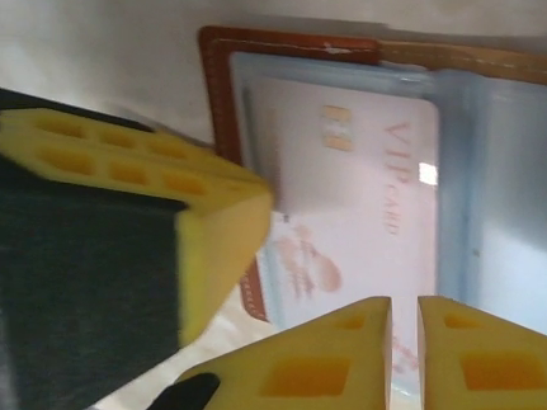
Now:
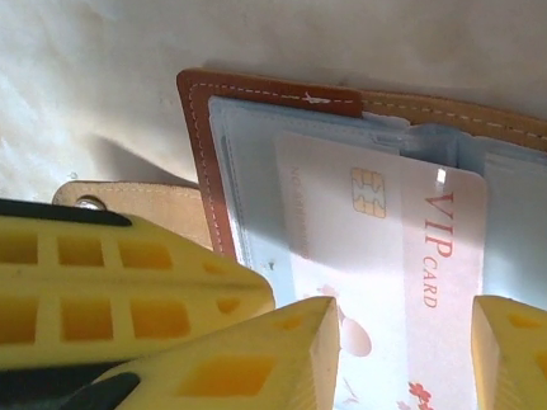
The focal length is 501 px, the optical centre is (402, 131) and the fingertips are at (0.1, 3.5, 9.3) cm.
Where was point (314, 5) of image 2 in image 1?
out of view
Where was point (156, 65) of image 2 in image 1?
[175, 23]
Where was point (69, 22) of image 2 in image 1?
out of view
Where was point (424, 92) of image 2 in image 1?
[442, 39]
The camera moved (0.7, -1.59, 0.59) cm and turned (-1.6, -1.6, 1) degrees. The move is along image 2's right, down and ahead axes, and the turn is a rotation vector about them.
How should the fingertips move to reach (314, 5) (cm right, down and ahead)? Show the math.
Match in image 1: out of view, so can't triangulate
Depth by eye ≈ 11.3 cm
Right of the camera = (x − centre x) × depth ÷ focal length = (314 − 402) × 11.3 ÷ 501 = -2.0 cm
Down from the camera = (y − centre y) × depth ÷ focal length = (5 − 131) × 11.3 ÷ 501 = -2.8 cm
From the fingertips = (right, down, depth) − fingertips = (-2.0, -2.8, 11.3) − (0.1, 3.5, 9.3) = (-2.1, -6.3, 2.0) cm
Would closing now pinch that exact spot? no
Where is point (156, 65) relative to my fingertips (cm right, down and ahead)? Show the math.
Match in image 1: (175, 23)
Lens distortion: small
With the camera's turn undone = (175, 23) rotated by (1.6, 1.6, -1) degrees = (188, 14)
Disparity in y = 14 − 65 = -51 px
Pixels from centre = 14 − 131 = -117 px
Depth = (focal length × move down − pixels from centre × move ahead) ÷ disparity = (501 × (-1.59) − (-117) × 0.59) ÷ (-51) = (-796.59 − (-69.03)) ÷ (-51) = -727.56 ÷ (-51) = 14.3 cm
Right of the camera = (x − centre x) × depth ÷ focal length = (156 − 402) × 14.3 ÷ 501 = -7.0 cm
Down from the camera = (y − centre y) × depth ÷ focal length = (65 − 131) × 14.3 ÷ 501 = -1.9 cm
From the fingertips = (right, down, depth) − fingertips = (-7.0, -1.9, 14.3) − (0.1, 3.5, 9.3) = (-7.1, -5.4, 5.0) cm
Would closing now pinch that exact spot? no
